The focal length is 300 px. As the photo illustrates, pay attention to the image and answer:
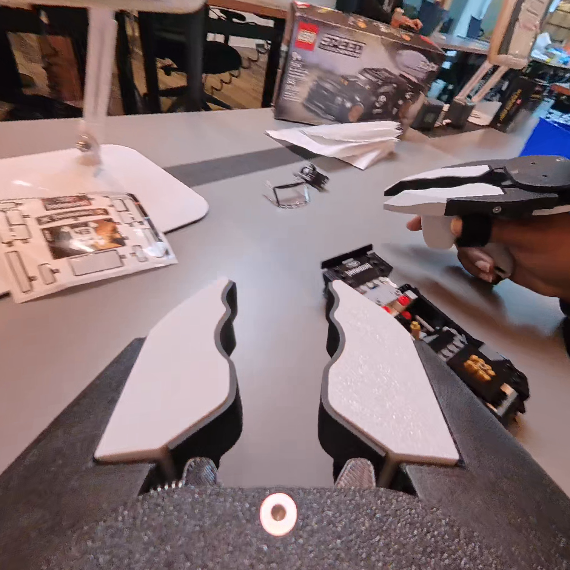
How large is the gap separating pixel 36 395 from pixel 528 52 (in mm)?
1449

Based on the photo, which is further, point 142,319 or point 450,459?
point 142,319

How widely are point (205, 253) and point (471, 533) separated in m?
0.253

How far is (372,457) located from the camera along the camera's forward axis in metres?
0.062

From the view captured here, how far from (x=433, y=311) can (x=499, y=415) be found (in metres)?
0.083

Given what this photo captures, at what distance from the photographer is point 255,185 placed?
37.5 centimetres

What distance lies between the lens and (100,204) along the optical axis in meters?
0.257

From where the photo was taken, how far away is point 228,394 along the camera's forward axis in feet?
0.236

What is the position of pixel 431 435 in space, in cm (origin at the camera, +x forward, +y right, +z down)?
(6.4, 3.2, 3.3)

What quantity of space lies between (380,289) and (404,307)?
0.91 inches

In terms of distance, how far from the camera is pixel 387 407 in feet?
0.229

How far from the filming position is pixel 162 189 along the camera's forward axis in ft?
1.050

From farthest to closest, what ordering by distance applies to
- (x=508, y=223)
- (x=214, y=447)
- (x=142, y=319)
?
(x=508, y=223) → (x=142, y=319) → (x=214, y=447)

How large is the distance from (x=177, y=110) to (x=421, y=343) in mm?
2459

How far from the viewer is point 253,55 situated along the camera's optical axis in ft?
13.782

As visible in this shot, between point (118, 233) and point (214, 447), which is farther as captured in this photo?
point (118, 233)

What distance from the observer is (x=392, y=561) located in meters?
0.042

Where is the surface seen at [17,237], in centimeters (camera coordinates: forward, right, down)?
(21.3, -18.6, -3.2)

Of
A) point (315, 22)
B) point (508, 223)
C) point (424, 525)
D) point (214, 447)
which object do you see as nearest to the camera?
point (424, 525)

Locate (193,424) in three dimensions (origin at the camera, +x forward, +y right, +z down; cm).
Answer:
(6.5, -2.0, 3.1)

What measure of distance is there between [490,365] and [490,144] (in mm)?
843

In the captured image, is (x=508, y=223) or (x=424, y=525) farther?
(x=508, y=223)

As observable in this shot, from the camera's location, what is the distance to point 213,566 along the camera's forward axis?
0.041 metres
